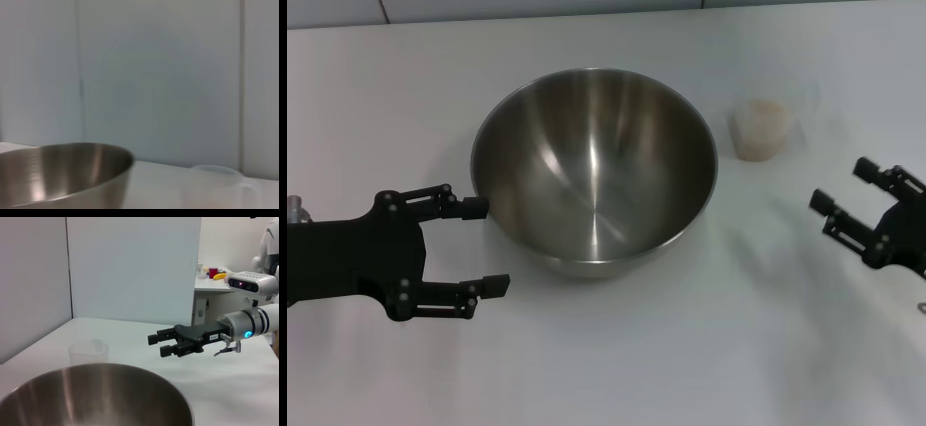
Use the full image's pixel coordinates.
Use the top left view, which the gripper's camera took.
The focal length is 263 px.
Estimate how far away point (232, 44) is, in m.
0.484
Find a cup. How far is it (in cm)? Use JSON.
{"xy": [218, 184], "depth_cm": 47.4}
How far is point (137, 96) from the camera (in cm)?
60.5
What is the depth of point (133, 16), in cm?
58.7
